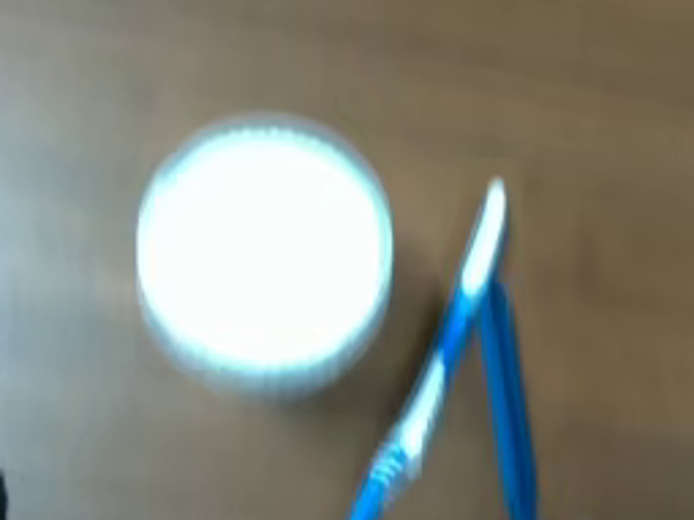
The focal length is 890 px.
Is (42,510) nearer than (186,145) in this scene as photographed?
Yes

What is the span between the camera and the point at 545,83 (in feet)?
1.315

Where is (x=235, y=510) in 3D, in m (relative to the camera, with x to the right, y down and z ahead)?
(-0.041, 0.094, 0.347)

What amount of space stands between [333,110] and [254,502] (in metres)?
0.166

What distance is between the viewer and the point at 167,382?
35.7 cm

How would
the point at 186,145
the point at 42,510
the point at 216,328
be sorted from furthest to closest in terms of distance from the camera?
the point at 186,145
the point at 42,510
the point at 216,328

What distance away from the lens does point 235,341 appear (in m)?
0.285

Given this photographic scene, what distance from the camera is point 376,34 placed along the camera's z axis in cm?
40.1

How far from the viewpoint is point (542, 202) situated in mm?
386

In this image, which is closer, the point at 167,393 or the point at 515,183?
the point at 167,393

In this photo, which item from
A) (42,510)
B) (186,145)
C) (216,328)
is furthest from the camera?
(186,145)

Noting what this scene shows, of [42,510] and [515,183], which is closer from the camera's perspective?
[42,510]

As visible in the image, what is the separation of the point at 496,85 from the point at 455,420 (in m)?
0.152

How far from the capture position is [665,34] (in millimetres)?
412

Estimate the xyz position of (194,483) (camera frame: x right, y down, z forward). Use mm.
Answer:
(-56, 84, 348)

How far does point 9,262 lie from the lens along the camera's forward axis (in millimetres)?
365

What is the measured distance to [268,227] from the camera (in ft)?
0.961

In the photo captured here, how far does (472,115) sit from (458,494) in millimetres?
164

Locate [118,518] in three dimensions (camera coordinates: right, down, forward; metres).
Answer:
(-0.083, 0.095, 0.344)

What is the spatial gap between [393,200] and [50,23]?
0.547 ft

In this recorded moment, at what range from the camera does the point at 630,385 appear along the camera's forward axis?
0.369 meters

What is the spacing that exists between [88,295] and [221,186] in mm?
100

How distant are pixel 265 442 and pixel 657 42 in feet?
0.850
